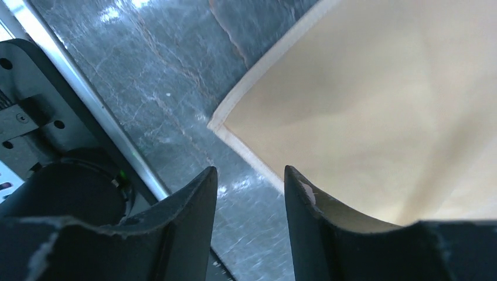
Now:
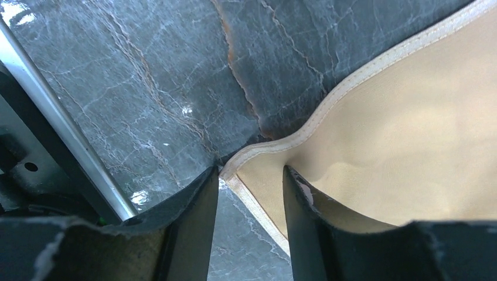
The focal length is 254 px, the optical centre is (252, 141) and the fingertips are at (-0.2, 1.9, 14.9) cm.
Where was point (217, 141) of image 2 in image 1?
[212, 86]
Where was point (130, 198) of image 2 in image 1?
[144, 152]
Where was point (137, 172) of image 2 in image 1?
[147, 126]
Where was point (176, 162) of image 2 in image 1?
[179, 111]
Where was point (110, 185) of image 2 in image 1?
[126, 141]
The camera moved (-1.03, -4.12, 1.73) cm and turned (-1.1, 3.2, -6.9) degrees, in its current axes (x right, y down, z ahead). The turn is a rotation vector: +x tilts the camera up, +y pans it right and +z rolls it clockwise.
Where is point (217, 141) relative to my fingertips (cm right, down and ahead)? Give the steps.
Match in image 1: (212, 86)
Lens distortion: small
Without the rotation = (212, 86) rotated by (1.1, -3.2, 6.9) degrees = (204, 75)
Shift in y = 75 - 141 = -66 px
Pixels from centre = 75 - 141 = -66 px
Depth = (focal length * move down - pixels from centre * move ahead) / shift = (254 * (-4.12) - (-66) * 1.73) / (-66) = (-1046.48 - (-114.18)) / (-66) = -932.3 / (-66) = 14.1 cm
Right of the camera = (x - centre x) * depth / focal length = (217 - 252) * 14.1 / 254 = -1.9 cm
Down from the camera = (y - centre y) * depth / focal length = (141 - 141) * 14.1 / 254 = 0.0 cm
Offset = (right, down, depth) - fingertips = (-1.9, 0.0, 14.1) - (-0.2, 1.9, 14.9) = (-1.7, -1.9, -0.8) cm
Would the fingertips close on that exact spot? maybe
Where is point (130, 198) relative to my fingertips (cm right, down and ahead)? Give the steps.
Match in image 1: (144, 152)
Lens distortion: small
Without the rotation = (144, 152) rotated by (1.1, -3.2, 6.9) degrees = (127, 133)
Shift in y = 133 - 198 = -65 px
Pixels from centre = 133 - 141 = -8 px
Depth = (focal length * move down - pixels from centre * move ahead) / shift = (254 * (-4.12) - (-8) * 1.73) / (-65) = (-1046.48 - (-13.84)) / (-65) = -1032.64 / (-65) = 15.9 cm
Right of the camera = (x - centre x) * depth / focal length = (130 - 252) * 15.9 / 254 = -7.6 cm
Down from the camera = (y - centre y) * depth / focal length = (198 - 141) * 15.9 / 254 = 3.6 cm
Offset = (right, down, depth) - fingertips = (-7.6, 3.6, 15.9) - (-0.2, 1.9, 14.9) = (-7.4, 1.7, 1.0) cm
Would the fingertips close on that exact spot? no
